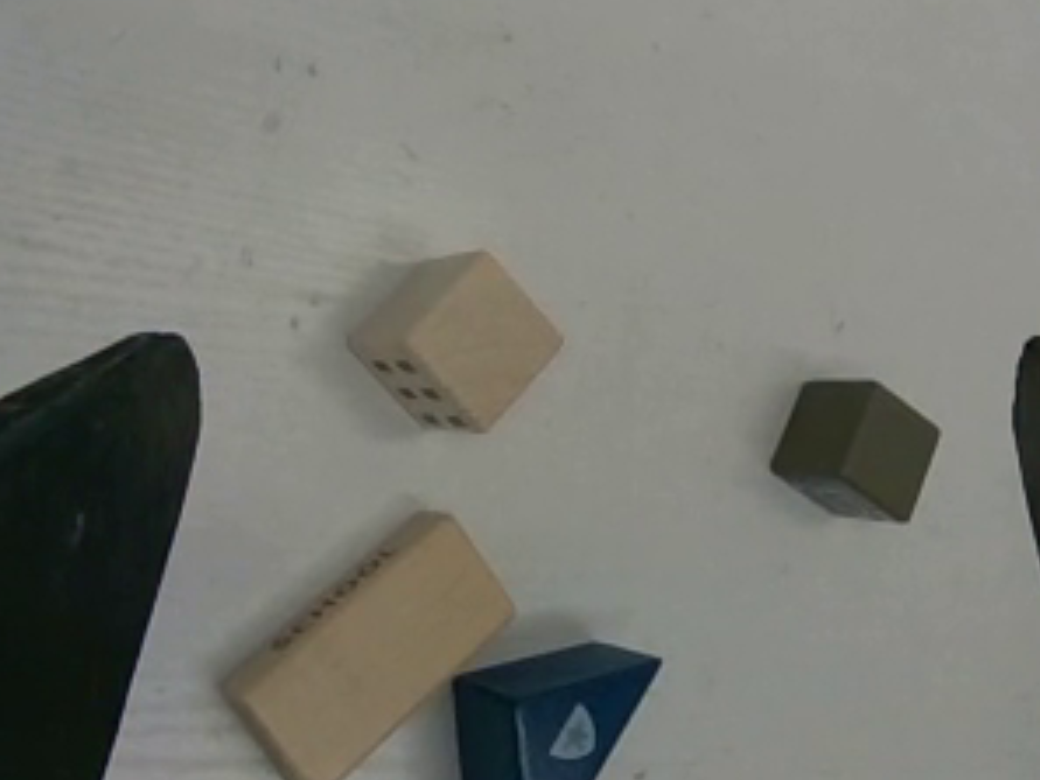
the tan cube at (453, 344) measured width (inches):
1.5
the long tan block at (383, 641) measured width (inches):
1.3
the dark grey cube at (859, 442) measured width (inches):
1.5
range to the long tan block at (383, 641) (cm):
29.5
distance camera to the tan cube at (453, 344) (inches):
11.7
